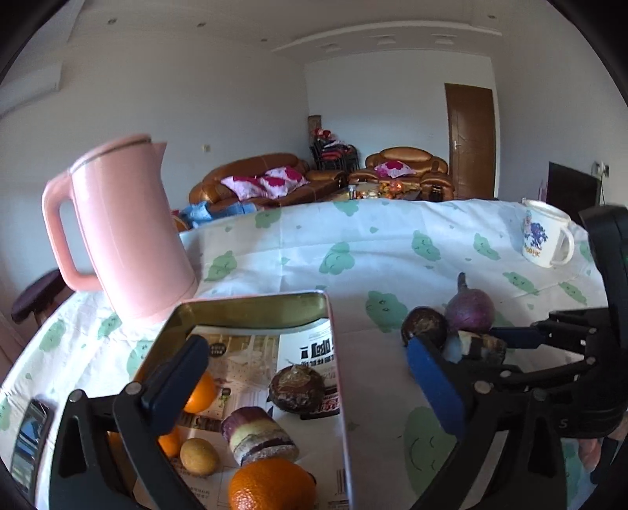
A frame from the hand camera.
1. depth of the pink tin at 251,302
21.4 cm
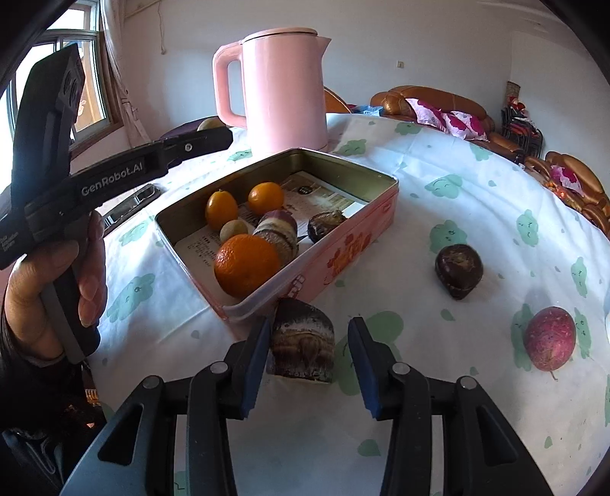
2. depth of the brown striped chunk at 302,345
10.1 cm
